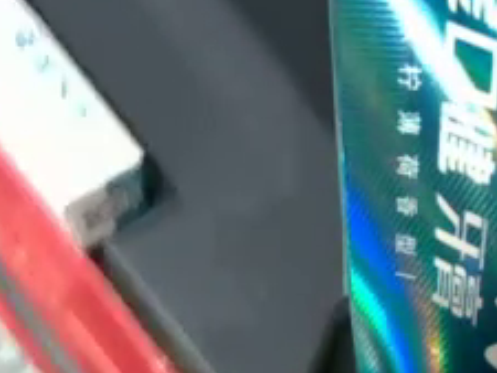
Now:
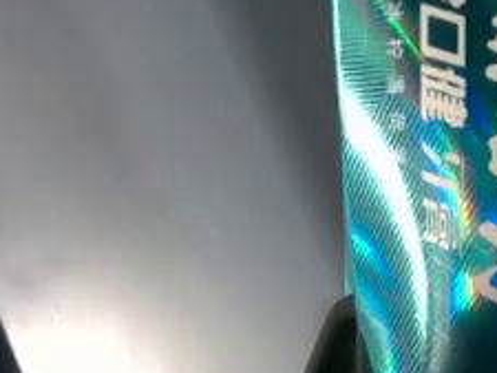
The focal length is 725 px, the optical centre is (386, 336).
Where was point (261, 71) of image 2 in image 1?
[220, 11]
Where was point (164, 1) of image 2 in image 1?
out of view
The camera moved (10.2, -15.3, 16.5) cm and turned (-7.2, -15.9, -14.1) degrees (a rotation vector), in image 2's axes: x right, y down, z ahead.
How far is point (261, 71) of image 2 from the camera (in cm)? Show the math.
Match in image 1: (220, 11)
Lens distortion: small
Corrected for the turn = (220, 11) rotated by (7.2, 15.9, 14.1) degrees = (518, -109)
Shift in x = 518 - 261 = 257 px
Pixels from centre = 518 - 386 = 132 px
Depth = (focal length * move right - pixels from centre * move ahead) / shift = (725 * 10.2 - 132 * 16.5) / 257 = (7395 - 2178) / 257 = 5217 / 257 = 20.3 cm
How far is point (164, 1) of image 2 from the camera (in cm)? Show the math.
Match in image 1: out of view, so can't triangulate
Depth: about 20.2 cm
